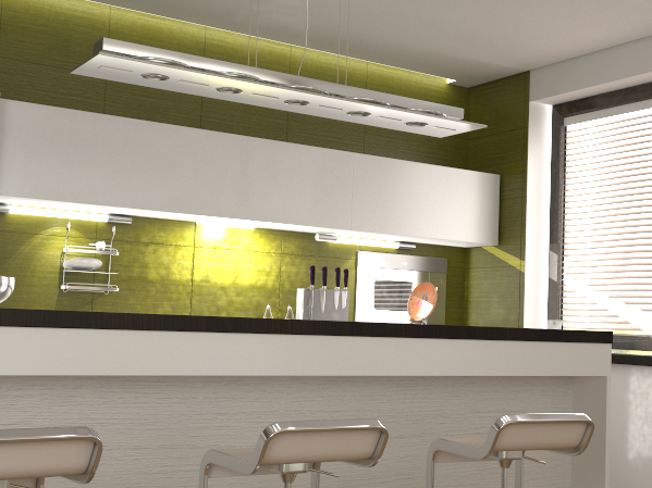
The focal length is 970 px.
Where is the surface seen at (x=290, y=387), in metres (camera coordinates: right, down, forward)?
(-0.13, 0.53, 3.59)

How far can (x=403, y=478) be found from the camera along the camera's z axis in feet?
12.5

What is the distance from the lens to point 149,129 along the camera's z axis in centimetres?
470

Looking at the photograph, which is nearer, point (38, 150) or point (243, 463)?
point (243, 463)

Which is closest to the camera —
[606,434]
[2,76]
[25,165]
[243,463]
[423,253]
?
[243,463]

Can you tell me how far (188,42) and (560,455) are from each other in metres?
2.85

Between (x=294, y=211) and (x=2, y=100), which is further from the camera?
(x=294, y=211)

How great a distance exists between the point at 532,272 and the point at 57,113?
2.81 m

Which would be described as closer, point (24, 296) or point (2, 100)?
point (2, 100)

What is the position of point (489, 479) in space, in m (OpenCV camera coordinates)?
(0.69, 1.00, 4.05)

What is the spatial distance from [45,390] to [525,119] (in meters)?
3.52

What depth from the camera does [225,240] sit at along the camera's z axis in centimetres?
525

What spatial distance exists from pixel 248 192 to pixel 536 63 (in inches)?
74.0

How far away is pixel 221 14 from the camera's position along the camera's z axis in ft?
16.2

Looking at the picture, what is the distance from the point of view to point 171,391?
132 inches

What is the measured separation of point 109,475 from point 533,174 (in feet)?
11.0

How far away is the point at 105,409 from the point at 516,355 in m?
1.64

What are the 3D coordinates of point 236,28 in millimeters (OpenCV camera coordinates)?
(-473, -1147, 5173)

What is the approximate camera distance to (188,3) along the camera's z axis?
4.80m

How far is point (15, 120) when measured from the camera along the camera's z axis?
14.4 feet

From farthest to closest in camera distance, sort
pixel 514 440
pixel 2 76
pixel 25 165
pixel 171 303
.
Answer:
1. pixel 171 303
2. pixel 2 76
3. pixel 25 165
4. pixel 514 440

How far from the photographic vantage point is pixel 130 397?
10.7 ft

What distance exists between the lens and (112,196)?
4599 millimetres
